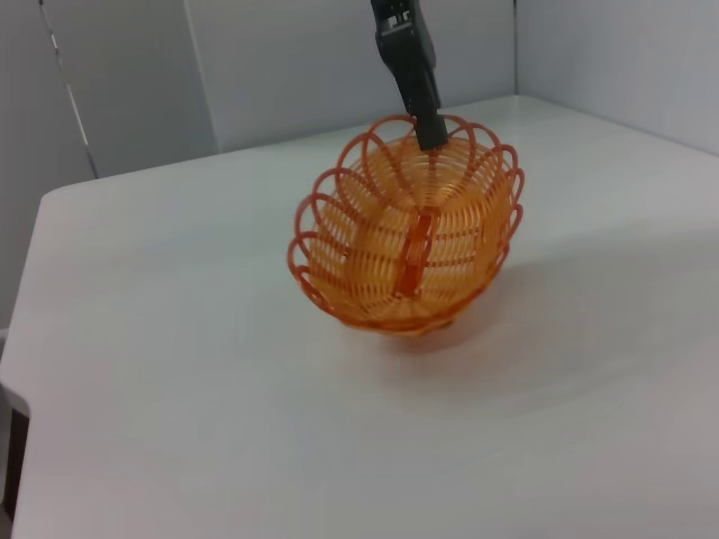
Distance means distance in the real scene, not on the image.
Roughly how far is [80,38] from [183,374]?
2.414 ft

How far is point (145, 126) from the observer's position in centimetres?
102.5

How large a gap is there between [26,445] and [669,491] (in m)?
0.308

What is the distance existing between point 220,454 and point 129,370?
0.360ft

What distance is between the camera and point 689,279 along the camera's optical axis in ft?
1.390

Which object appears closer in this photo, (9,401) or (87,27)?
(9,401)

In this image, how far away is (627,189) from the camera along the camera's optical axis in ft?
1.852

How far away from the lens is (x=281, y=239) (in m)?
0.559

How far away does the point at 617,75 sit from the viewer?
0.696m

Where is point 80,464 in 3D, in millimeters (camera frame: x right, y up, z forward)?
(-140, -95, 336)

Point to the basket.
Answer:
(410,241)

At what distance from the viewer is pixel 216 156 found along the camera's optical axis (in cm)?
80.9

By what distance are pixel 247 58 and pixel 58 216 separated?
26.8 centimetres

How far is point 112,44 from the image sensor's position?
3.172ft

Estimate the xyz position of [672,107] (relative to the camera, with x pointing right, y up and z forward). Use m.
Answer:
(0.282, 0.152, 0.634)

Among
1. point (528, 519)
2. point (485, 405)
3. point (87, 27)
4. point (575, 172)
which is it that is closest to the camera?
point (528, 519)

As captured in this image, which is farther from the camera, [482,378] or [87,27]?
[87,27]

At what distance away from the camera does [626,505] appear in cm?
27.3
